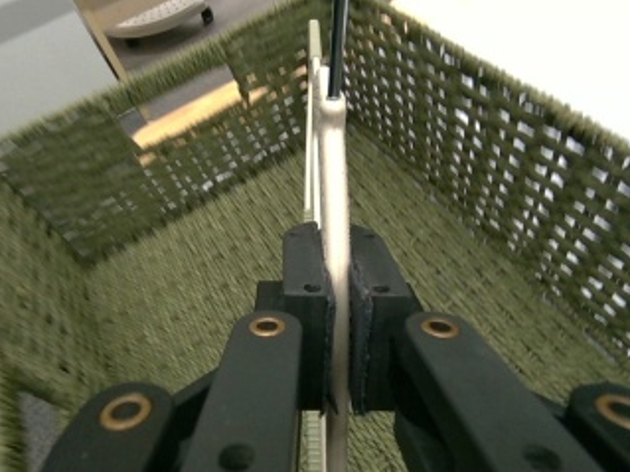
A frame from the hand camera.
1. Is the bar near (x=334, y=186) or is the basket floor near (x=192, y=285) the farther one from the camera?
The basket floor
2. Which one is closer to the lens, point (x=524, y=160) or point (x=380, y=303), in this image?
Point (x=380, y=303)
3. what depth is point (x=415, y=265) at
Approximately 28.2 cm
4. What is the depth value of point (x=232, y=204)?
Approximately 33.0 cm
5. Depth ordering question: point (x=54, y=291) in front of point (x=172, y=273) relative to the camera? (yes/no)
Yes
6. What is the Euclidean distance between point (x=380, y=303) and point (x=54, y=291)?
Approximately 23.0 cm
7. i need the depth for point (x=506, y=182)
Approximately 23.7 cm
